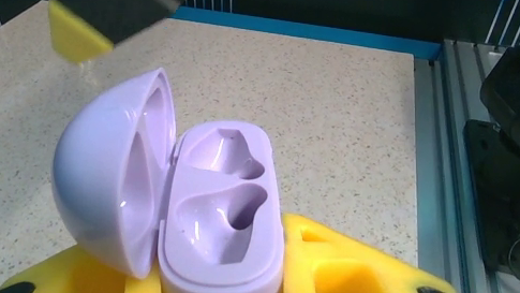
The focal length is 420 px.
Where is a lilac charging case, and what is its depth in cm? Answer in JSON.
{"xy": [144, 196], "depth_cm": 7.0}
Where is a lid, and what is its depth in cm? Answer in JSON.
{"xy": [113, 154], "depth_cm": 6.1}
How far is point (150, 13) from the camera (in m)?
0.187
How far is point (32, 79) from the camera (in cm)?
61.5
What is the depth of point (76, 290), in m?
0.064
